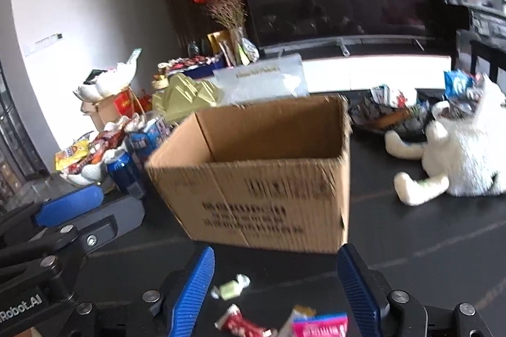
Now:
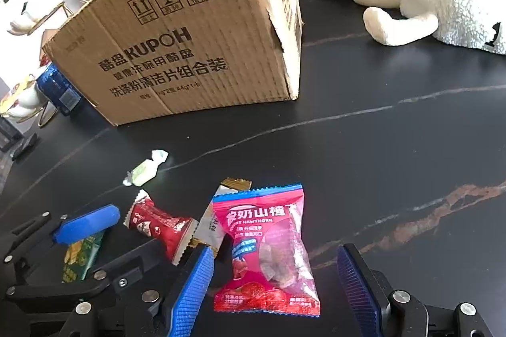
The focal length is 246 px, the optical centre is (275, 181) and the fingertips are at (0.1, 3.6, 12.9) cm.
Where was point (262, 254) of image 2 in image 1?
out of view
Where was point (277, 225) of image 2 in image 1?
[332, 336]
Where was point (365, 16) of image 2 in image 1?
[395, 181]
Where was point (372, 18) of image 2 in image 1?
[401, 184]
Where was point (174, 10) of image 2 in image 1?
[280, 197]
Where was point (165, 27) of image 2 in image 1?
[269, 203]
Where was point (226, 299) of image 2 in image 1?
out of view
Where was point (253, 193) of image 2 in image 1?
[318, 318]
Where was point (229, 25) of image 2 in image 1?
[314, 213]
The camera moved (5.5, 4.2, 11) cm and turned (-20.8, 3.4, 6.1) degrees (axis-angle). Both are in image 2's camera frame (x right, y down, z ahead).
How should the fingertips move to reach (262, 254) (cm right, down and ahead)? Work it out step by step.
Same point in image 1: out of view, so can't triangulate
Depth by eye ≈ 12.9 cm
Right of the camera = (x − centre x) × depth ÷ focal length = (262 − 275) × 12.9 ÷ 246 = -0.7 cm
Down from the camera = (y − centre y) × depth ÷ focal length = (254 − 181) × 12.9 ÷ 246 = 3.8 cm
From the fingertips = (right, down, depth) − fingertips = (-0.7, 3.8, 12.9) − (0.1, 3.6, 12.9) = (-0.8, 0.2, 0.0) cm
Would closing now pinch that exact spot? yes
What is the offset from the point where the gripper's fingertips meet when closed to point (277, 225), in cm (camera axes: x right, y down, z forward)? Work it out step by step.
Same point in image 1: (332, 336)
Lens distortion: too large to triangulate
Depth by eye ≈ 13.8 cm
Right of the camera = (x − centre x) × depth ÷ focal length = (277 − 275) × 13.8 ÷ 246 = 0.1 cm
Down from the camera = (y − centre y) × depth ÷ focal length = (225 − 181) × 13.8 ÷ 246 = 2.5 cm
From the fingertips = (right, down, depth) − fingertips = (0.1, 2.5, 13.8) − (0.1, 3.6, 12.9) = (0.0, -1.1, 0.9) cm
Would closing now pinch that exact spot? maybe
